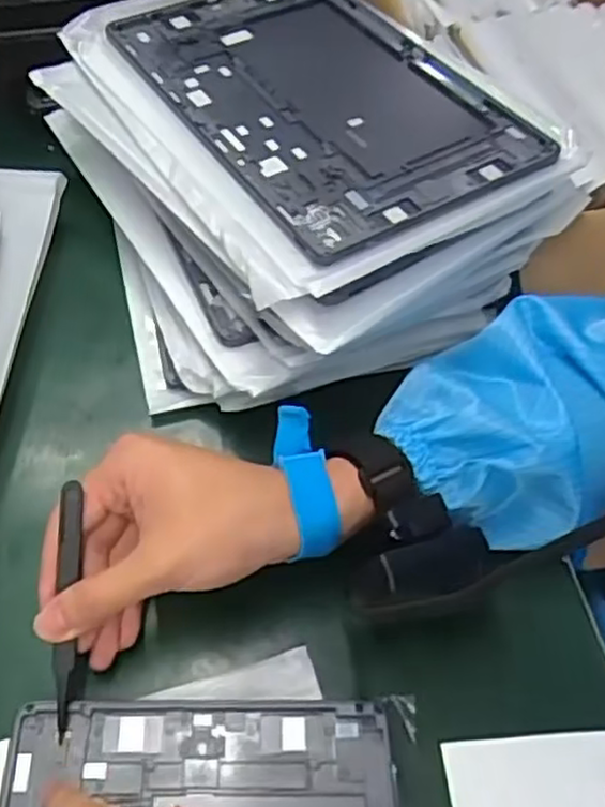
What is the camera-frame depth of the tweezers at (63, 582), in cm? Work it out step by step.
Edge pixels: (72, 480), (63, 741)
True size parallel to the image plane ≈ 11.8 cm
Size in pixels = √((72 - 63)² + (741 - 480)²) = 261 px
Focal length ≈ 760 px
Depth = focal length × true size / size in pixels = 760 × 11.8 / 261 = 34.4 cm
